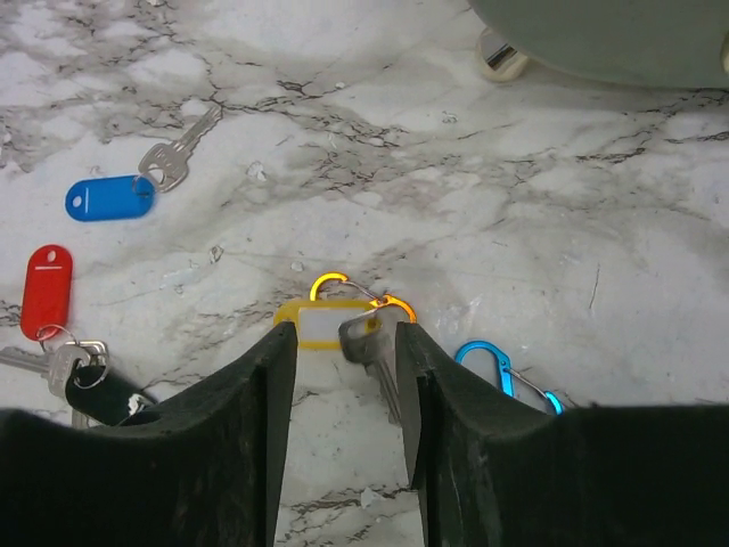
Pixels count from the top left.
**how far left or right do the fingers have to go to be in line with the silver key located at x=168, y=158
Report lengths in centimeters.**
Something like 9cm to the left.

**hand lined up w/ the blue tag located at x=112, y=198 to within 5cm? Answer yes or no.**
no

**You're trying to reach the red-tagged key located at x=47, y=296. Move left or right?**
left

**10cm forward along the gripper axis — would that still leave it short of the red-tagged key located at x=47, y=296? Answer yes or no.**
no

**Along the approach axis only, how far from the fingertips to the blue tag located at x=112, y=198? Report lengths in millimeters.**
The blue tag located at x=112, y=198 is 95mm ahead.

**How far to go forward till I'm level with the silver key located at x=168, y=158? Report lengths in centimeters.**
Looks like 11cm.

